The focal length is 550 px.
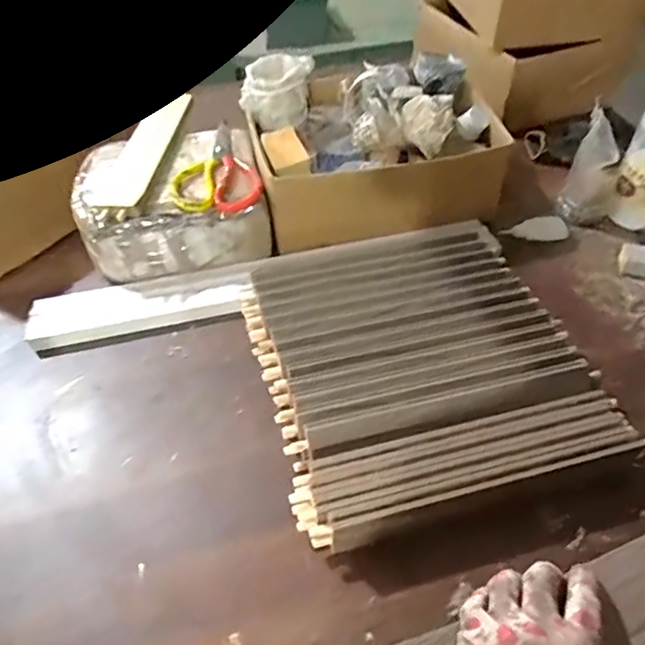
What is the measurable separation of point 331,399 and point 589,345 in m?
0.32

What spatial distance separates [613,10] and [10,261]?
88.3 centimetres

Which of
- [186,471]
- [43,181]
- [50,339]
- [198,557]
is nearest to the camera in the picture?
[198,557]

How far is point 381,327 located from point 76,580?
0.37m

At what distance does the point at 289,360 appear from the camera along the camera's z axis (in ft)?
1.86

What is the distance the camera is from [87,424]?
565 millimetres

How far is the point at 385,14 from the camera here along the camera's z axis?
1.76 meters

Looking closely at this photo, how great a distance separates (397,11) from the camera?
5.600ft

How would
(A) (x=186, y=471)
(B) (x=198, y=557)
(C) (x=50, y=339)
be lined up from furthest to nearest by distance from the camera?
(C) (x=50, y=339)
(A) (x=186, y=471)
(B) (x=198, y=557)

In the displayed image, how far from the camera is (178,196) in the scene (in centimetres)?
63.6

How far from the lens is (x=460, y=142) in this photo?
2.388 feet

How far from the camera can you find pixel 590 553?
1.538ft

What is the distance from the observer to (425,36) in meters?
0.93

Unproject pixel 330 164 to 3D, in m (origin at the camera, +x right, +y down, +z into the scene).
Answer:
(0.011, -0.214, 0.746)

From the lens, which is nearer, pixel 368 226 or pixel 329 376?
pixel 329 376

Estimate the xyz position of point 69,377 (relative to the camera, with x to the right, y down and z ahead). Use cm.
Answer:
(-27.3, 5.9, 59.3)

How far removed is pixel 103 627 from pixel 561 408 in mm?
434

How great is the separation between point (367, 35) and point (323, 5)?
47.6cm

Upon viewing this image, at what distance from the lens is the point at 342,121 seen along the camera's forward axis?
0.78 metres

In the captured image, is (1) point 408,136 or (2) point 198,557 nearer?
(2) point 198,557

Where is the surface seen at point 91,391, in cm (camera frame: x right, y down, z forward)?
(-24.6, 7.4, 58.7)

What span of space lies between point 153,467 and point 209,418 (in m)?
0.07

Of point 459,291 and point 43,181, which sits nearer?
point 459,291
